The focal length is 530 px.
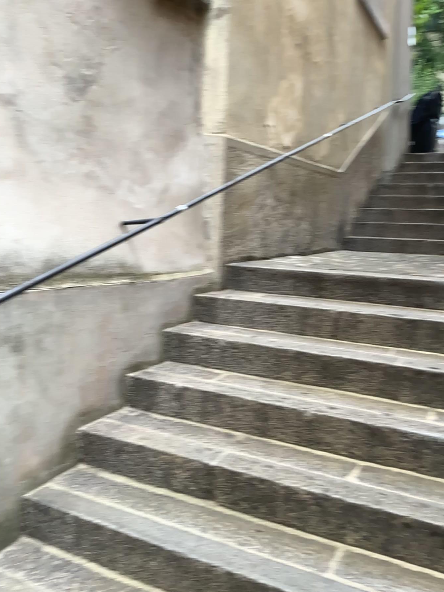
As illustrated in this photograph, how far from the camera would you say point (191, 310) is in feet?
9.73

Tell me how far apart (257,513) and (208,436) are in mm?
416

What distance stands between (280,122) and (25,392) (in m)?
2.85

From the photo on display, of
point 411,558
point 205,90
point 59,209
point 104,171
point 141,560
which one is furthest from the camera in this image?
point 205,90

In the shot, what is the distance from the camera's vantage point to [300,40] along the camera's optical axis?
13.8 ft

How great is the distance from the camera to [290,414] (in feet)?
6.95

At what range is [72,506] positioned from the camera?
1929 mm

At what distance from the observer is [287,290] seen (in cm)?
296

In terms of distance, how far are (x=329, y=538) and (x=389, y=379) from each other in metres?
0.76

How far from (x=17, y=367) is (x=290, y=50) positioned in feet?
10.7

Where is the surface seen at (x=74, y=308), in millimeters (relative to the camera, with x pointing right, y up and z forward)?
(-631, -52, 2261)

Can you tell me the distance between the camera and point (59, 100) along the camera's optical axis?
2271mm

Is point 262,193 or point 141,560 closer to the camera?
point 141,560

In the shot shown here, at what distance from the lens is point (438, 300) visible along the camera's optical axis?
268cm

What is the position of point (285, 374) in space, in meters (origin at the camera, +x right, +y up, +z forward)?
(0.29, -0.36, 2.41)

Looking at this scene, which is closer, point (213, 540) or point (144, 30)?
point (213, 540)

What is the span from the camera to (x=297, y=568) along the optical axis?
5.31 ft

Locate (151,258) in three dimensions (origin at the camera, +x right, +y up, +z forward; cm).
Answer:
(-37, 20, 277)

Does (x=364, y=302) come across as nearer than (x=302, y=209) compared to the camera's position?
Yes

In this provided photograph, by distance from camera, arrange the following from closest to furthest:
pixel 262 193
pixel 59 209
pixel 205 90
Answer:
pixel 59 209
pixel 205 90
pixel 262 193

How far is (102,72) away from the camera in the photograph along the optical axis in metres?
2.50

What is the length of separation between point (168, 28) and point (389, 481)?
2566 millimetres

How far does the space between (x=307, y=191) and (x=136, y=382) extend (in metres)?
2.74
